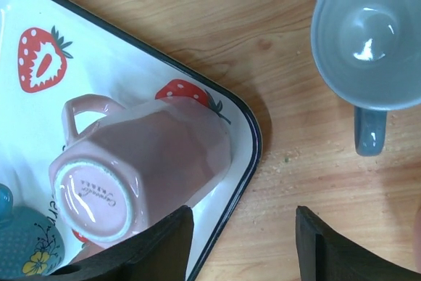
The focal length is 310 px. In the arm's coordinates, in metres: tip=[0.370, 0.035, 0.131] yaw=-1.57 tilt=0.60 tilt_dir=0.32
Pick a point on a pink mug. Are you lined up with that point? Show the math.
Pink mug: pixel (136, 171)
Spot straight below the gripper: (278, 156)
Offset right in the picture ≈ -0.054 m
Offset up in the picture ≈ 0.017 m (measured in the arm's xy plane; from this camera angle, the point appears below the landing spot)
Picture right, in the arm's axes = (cos(yaw), sin(yaw)) = (cos(-1.57), sin(-1.57)) = (0.001, -1.000)
Picture up, in the arm's axes = (-sin(yaw), cos(yaw)) = (1.000, 0.001)
Move = offset right × picture right + offset up × picture up = -0.054 × (0.001, -1.000) + 0.017 × (1.000, 0.001) = (0.017, 0.054) m
New position = tip + move = (0.370, 0.035) + (0.017, 0.054) = (0.387, 0.089) m
Distance to move = √(0.017² + 0.054²) = 0.057 m
Lined up (within 0.02 m)? 0.057 ≥ 0.02, so no
